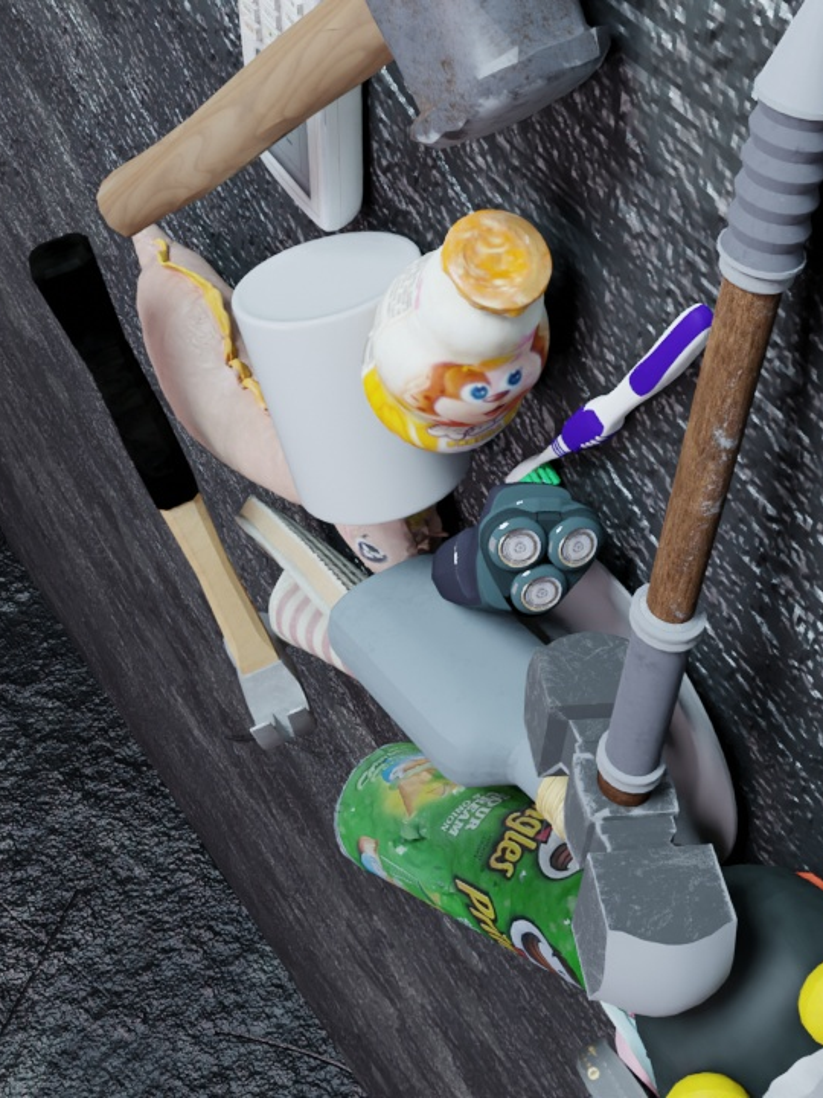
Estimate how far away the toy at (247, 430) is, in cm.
74.2
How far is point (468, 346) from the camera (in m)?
0.46
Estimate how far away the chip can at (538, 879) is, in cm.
65.0
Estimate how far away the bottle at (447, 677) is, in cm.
62.0
